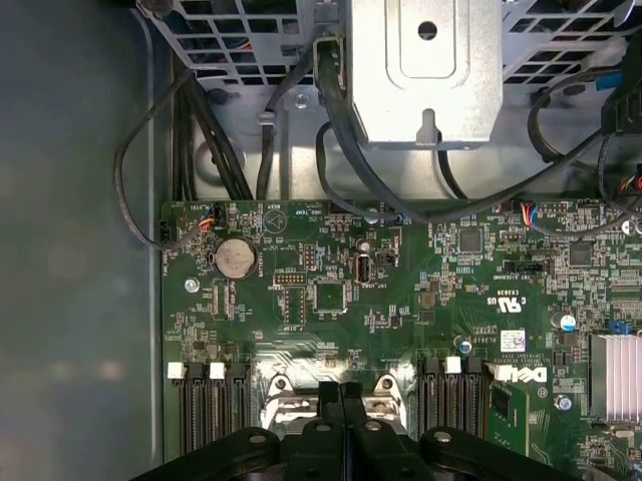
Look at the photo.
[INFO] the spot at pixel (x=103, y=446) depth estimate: 15.8 centimetres
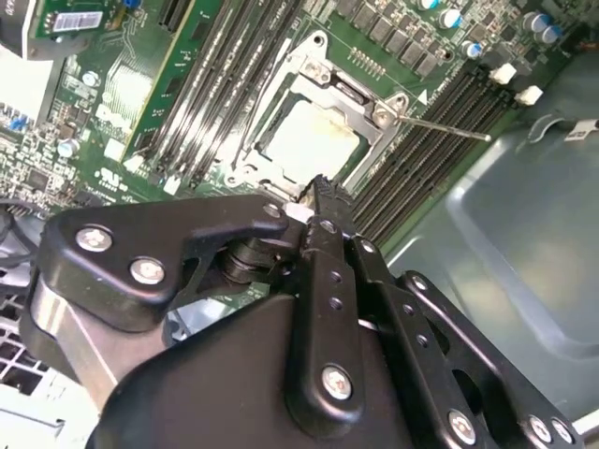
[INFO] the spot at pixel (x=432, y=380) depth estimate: 7.2 centimetres
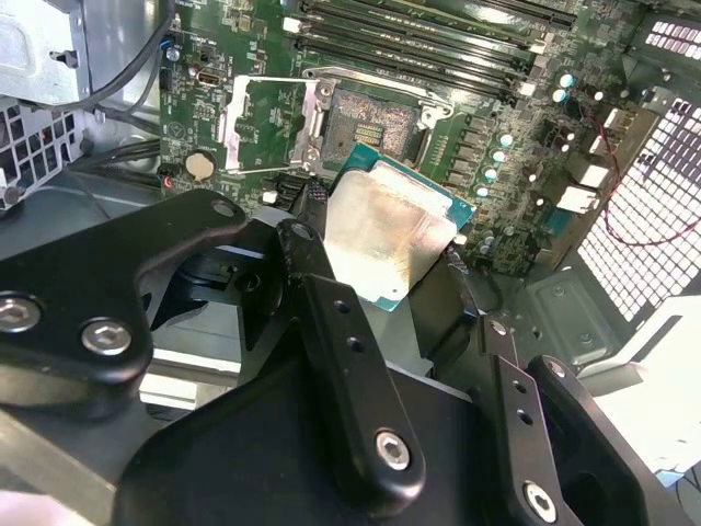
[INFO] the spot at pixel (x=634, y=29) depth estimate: 26.0 centimetres
